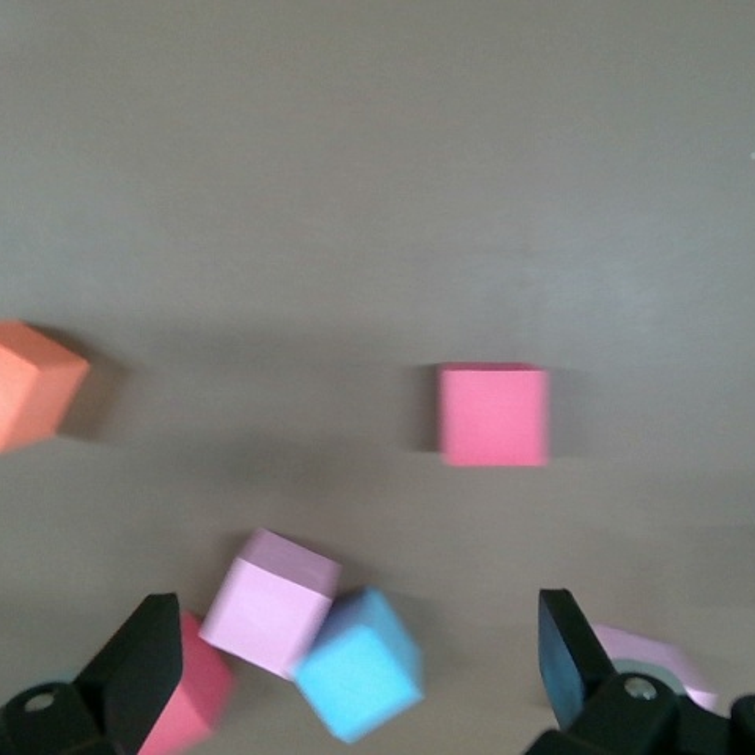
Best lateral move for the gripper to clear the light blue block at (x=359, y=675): right.
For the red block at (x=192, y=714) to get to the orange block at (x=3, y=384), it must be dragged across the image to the left.
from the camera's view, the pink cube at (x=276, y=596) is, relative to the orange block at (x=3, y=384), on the right.
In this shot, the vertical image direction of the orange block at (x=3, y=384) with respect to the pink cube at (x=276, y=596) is up.
